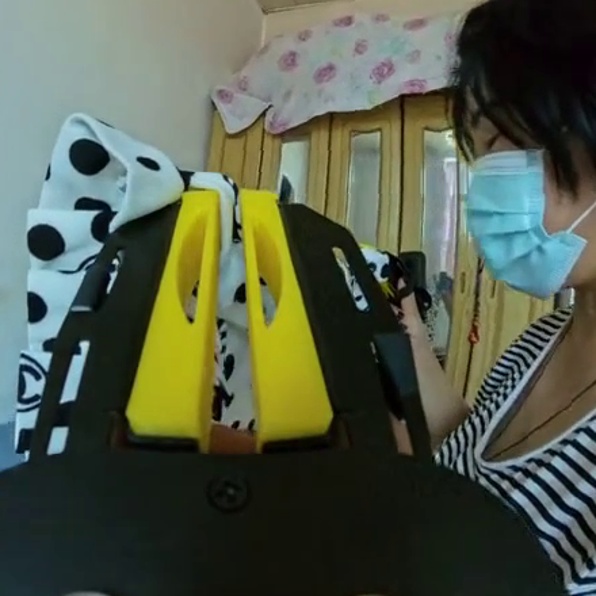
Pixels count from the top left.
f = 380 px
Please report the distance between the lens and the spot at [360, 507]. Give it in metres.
0.057 m
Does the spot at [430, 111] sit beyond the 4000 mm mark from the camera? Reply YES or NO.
NO
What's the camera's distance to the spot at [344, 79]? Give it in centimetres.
204.0 cm
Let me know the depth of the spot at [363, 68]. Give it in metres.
2.001 m
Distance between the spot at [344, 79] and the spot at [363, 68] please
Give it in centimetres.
13.6 cm
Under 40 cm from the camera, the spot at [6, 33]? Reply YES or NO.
NO
